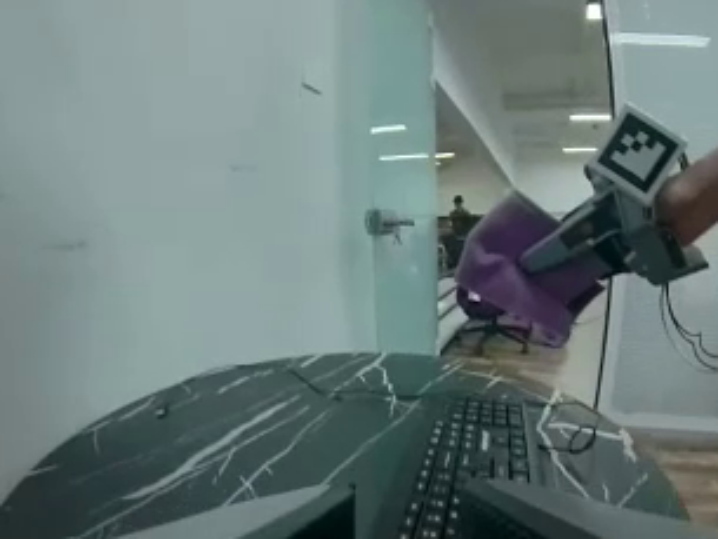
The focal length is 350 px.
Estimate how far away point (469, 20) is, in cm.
186.0
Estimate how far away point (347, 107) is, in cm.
108.0
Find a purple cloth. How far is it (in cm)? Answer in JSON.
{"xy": [552, 297], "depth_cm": 37.0}
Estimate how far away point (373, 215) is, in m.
0.992
